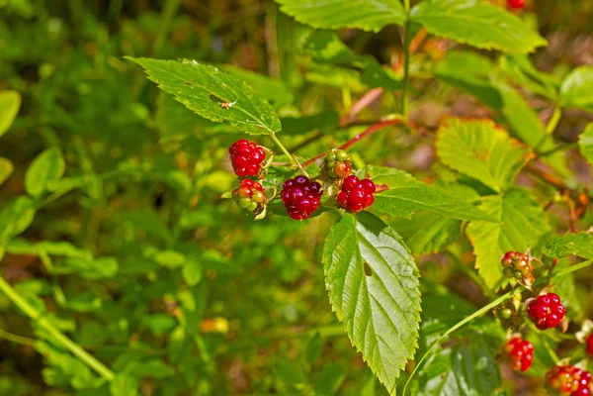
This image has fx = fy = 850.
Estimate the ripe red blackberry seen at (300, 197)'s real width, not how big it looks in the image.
~1.2 cm
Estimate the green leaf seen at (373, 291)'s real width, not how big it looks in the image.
~2.7 cm
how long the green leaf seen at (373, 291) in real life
~5.4 cm
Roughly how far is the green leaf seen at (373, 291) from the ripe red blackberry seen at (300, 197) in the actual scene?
~3.8 cm
